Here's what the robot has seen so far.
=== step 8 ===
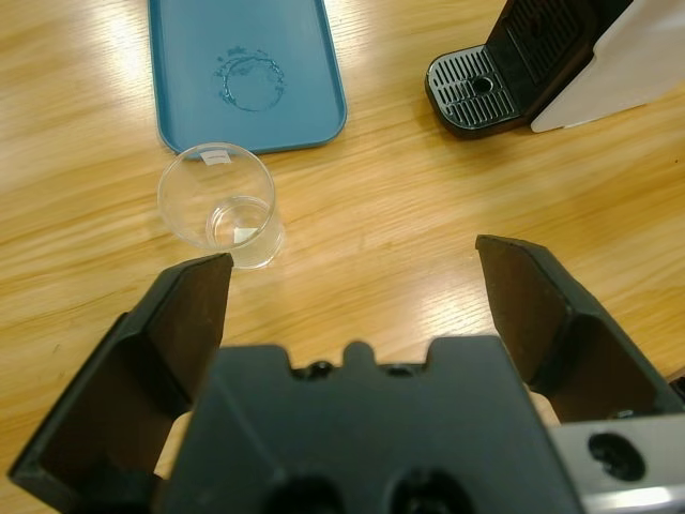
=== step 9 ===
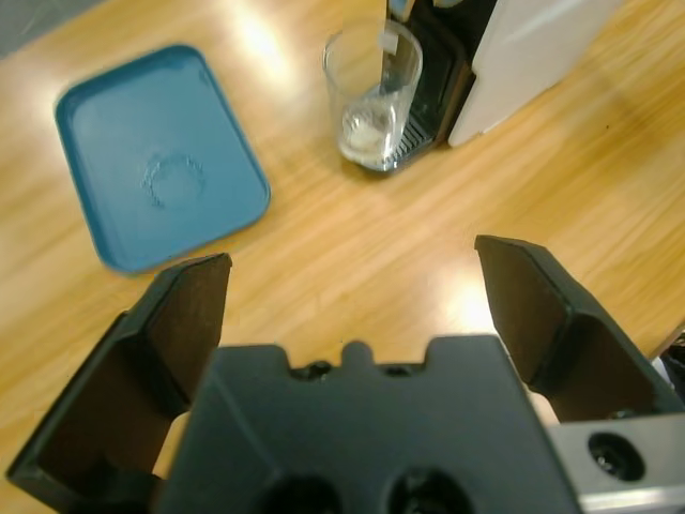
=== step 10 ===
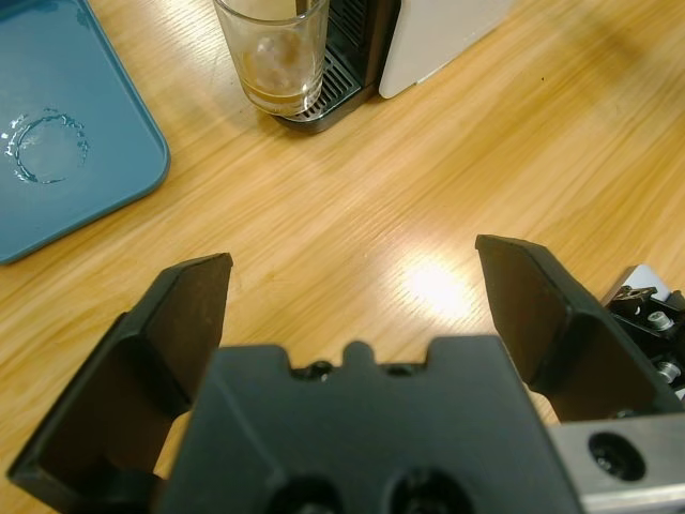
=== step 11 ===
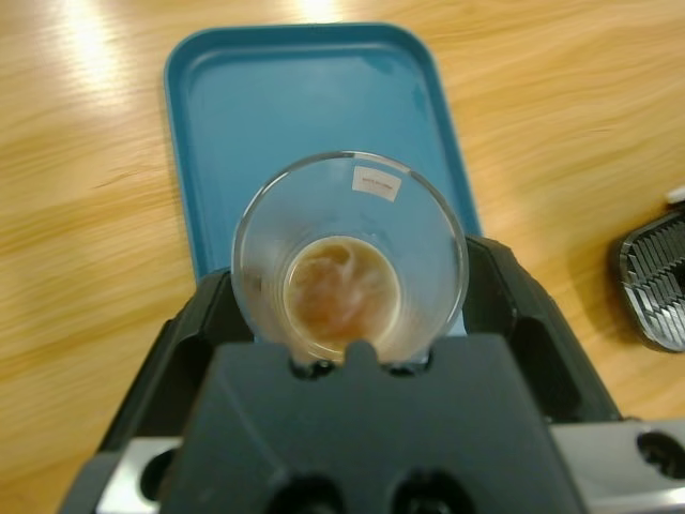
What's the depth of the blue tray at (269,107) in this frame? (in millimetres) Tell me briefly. Estimated at 200 mm.
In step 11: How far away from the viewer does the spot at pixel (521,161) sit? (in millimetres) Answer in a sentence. It's 229 mm away.
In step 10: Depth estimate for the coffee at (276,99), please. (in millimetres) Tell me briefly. Looks like 236 mm.
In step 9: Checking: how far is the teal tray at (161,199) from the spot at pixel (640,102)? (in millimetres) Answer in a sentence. They're about 533 mm apart.
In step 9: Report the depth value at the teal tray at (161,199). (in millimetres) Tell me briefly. Close to 314 mm.
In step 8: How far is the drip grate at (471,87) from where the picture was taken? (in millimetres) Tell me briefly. 301 mm.
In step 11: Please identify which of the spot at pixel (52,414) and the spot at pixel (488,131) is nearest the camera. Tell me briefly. Going with the spot at pixel (52,414).
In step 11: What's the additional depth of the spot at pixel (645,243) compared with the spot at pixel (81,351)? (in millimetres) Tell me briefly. About 43 mm.
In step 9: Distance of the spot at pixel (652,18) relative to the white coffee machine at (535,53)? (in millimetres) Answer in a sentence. The distance is about 316 mm.
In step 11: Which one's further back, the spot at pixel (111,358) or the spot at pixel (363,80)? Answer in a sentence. The spot at pixel (363,80) is the more distant one.
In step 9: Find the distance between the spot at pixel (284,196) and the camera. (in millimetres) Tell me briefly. 319 mm, roughly.
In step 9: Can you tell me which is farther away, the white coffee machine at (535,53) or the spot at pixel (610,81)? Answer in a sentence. The farther one is the spot at pixel (610,81).
